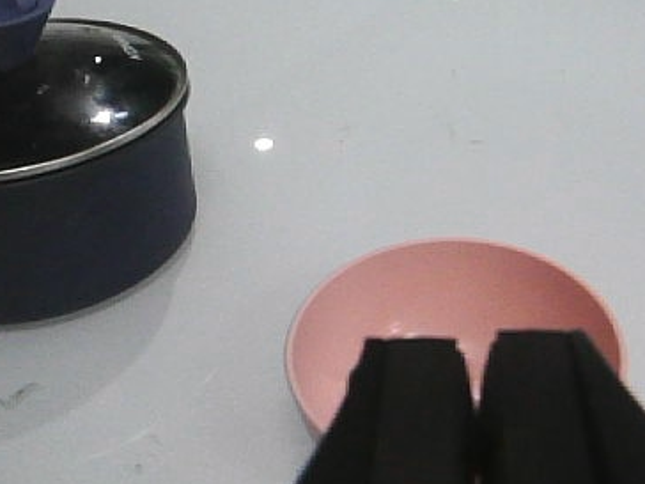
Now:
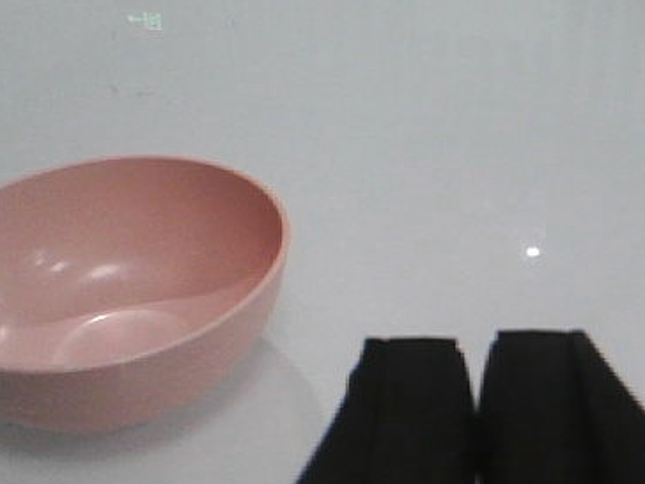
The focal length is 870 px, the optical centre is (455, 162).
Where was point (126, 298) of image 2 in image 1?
hidden
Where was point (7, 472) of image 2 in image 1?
out of view
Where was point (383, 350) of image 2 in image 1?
on the gripper
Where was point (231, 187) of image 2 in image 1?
[566, 291]
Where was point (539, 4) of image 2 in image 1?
out of view
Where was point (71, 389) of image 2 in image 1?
out of view
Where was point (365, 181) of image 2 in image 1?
out of view
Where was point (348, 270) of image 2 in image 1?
out of view
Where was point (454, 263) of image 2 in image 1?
out of view
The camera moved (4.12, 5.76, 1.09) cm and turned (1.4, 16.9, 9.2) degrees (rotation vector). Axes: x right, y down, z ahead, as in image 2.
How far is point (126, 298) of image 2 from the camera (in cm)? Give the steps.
Same point in image 1: hidden, so can't triangulate
Depth by eye ≈ 36.8 cm
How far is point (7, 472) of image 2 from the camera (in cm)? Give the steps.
Same point in image 1: out of view, so can't triangulate
Depth by eye ≈ 30.5 cm
